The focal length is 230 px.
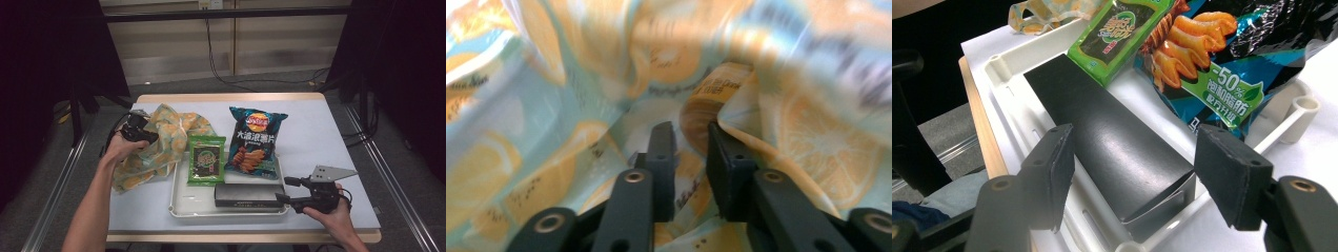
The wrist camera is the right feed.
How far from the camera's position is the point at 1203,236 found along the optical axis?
0.149 meters

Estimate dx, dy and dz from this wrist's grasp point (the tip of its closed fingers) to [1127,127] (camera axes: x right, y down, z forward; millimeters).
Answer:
(0, -5, 40)

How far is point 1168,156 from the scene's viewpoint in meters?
0.132

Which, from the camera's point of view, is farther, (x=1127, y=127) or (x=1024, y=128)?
(x=1024, y=128)

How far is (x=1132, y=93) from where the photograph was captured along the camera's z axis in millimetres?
260

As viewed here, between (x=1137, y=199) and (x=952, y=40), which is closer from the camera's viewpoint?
(x=1137, y=199)

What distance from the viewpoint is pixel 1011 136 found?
253 mm

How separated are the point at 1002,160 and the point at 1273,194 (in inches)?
9.63

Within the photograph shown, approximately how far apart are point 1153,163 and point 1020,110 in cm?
20.7

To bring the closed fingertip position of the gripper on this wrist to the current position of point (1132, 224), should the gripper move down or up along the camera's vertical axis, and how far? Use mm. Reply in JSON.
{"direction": "down", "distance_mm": 43}

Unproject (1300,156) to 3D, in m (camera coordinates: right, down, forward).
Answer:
(0.144, 0.024, 0.176)

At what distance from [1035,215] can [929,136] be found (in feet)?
5.764

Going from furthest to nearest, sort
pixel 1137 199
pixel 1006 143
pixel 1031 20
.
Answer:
pixel 1031 20, pixel 1006 143, pixel 1137 199

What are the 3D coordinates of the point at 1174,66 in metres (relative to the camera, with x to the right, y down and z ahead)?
(0.052, -0.051, 0.199)

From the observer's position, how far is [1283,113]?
19.2 cm

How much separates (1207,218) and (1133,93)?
14.9 centimetres

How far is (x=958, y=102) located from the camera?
1.331m

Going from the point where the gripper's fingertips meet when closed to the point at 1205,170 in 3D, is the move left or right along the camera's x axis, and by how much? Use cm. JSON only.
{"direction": "right", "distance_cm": 2.9}

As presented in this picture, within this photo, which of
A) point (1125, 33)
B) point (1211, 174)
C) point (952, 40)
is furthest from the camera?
point (952, 40)

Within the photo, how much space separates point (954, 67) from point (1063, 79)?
131.2 cm

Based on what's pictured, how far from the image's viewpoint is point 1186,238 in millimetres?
150

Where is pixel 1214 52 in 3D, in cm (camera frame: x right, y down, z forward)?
(7.2, -5.2, 16.3)

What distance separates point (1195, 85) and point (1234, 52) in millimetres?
40

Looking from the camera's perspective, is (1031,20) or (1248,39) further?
(1031,20)

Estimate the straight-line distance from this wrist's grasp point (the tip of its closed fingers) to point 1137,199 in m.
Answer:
0.032

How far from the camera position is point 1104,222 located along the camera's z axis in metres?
0.166

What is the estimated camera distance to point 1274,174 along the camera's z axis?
17.0 cm
